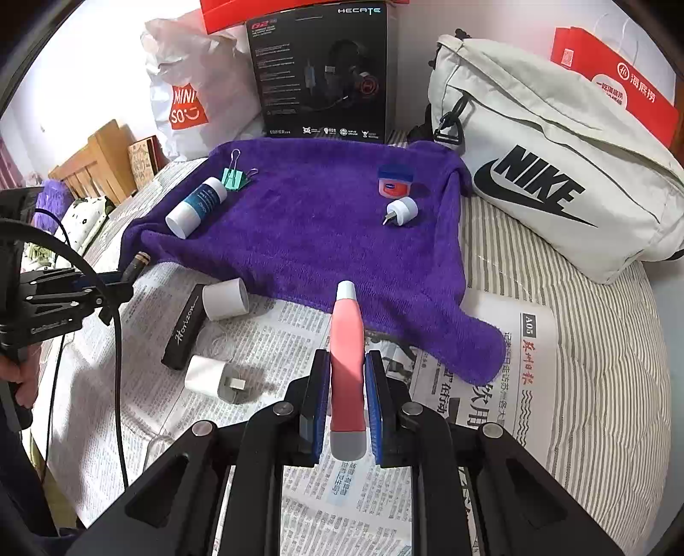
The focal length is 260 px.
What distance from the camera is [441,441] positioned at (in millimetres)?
61

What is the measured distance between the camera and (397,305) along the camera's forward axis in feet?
0.541

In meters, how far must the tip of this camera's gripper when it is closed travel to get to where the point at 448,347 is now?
0.071

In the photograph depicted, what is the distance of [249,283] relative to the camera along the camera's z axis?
0.203 metres

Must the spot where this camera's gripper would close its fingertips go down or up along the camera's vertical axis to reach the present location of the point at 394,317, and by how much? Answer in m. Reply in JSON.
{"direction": "up", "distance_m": 0.019}

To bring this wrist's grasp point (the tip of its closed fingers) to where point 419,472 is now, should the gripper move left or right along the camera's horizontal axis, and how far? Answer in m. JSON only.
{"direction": "right", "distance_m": 0.017}

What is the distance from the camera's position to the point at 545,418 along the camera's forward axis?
13.4cm

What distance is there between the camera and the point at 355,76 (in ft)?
0.900

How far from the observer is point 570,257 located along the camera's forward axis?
0.695ft

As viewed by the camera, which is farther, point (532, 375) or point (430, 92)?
point (430, 92)

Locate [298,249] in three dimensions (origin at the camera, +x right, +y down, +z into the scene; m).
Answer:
(-0.045, -0.038, 0.233)

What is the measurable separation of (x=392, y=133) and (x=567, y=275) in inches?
13.79

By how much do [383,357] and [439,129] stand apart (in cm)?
23.9

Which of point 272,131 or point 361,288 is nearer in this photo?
point 361,288

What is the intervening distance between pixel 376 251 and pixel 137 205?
0.424m

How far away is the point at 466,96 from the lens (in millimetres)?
200

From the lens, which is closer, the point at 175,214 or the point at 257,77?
the point at 175,214

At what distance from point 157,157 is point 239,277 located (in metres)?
0.754

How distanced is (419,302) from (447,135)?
20.3 cm

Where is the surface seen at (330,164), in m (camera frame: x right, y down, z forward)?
(-0.022, -0.162, 0.307)

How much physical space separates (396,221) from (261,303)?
0.470ft

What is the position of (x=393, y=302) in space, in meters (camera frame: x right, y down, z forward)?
(0.029, 0.007, 0.164)

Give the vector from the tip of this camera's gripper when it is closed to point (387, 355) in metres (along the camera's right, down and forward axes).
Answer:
(0.027, 0.008, 0.050)

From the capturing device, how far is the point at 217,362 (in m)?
0.154

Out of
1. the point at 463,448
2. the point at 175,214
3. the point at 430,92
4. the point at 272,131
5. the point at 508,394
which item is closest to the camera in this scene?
the point at 463,448

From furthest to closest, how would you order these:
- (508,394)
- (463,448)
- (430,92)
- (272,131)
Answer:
(272,131) → (430,92) → (508,394) → (463,448)

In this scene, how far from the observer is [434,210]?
0.255 metres
